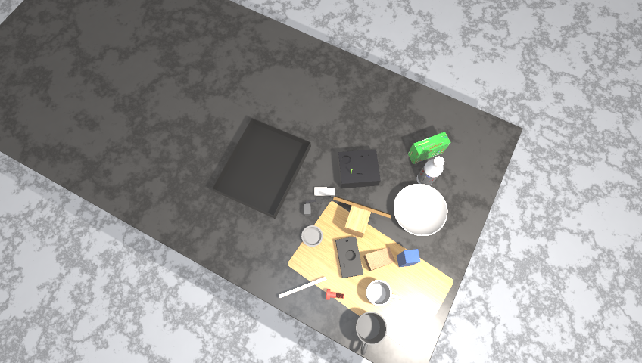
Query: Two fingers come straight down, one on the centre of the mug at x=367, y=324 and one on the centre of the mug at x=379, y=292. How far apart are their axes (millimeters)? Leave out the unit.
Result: 95
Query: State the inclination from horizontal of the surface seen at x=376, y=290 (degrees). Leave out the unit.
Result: 0
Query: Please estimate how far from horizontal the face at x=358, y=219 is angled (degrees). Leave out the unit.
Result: 0
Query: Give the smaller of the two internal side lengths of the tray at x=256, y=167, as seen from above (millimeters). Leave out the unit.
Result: 210
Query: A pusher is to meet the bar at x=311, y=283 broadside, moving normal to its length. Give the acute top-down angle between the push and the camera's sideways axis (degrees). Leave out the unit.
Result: 70
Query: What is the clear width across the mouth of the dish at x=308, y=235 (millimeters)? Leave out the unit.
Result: 56
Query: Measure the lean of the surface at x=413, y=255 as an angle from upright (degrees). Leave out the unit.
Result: 90
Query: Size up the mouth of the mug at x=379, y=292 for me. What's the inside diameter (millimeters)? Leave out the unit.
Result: 61
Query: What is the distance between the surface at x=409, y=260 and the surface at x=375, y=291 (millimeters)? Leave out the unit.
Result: 152
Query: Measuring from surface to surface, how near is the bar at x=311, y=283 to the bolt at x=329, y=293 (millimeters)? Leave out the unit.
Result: 25
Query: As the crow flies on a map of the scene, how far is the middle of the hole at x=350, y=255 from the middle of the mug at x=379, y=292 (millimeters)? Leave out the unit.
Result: 131
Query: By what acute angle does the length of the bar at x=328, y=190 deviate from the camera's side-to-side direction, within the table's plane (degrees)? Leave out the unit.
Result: 2
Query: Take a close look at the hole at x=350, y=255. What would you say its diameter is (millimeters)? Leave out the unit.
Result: 31
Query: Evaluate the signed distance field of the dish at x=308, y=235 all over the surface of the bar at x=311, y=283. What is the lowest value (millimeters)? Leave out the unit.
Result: 94
